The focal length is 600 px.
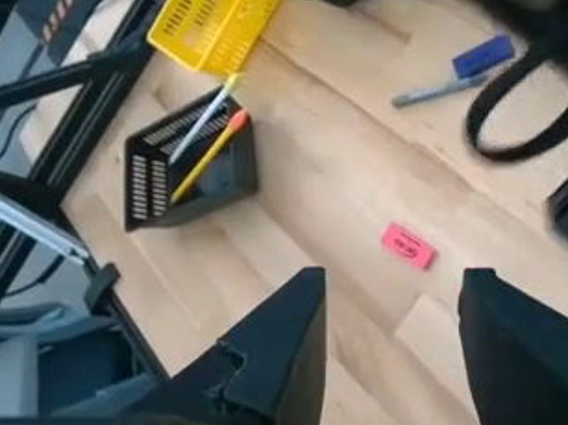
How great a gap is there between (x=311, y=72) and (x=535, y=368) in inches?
21.99

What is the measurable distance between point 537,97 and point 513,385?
16.68 inches

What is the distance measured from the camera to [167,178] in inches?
27.11

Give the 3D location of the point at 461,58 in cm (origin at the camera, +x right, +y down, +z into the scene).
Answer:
(15.2, -13.2, 49.6)

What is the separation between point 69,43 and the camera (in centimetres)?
263.8

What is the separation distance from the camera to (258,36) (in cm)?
66.1

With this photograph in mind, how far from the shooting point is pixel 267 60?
65.1 centimetres

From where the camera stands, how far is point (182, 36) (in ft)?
2.340

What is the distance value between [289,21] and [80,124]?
1.110 ft

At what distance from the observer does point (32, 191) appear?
0.806 metres

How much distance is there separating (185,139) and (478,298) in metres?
0.589

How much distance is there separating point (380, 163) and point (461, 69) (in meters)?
0.107

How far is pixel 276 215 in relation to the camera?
1.944 ft

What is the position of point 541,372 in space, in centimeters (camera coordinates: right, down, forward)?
(3.1, 1.9, 7.1)

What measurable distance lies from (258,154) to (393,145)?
6.28 inches

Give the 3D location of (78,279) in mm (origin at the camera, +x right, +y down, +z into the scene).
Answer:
(-260, 85, 803)

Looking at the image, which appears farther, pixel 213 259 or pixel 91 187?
pixel 91 187

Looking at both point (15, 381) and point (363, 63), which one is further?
point (15, 381)

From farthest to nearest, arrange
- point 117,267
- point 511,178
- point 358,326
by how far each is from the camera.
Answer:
1. point 117,267
2. point 358,326
3. point 511,178

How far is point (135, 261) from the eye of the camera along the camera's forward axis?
2.327 feet

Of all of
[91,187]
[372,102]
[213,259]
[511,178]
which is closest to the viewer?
[511,178]

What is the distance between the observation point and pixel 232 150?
597 millimetres
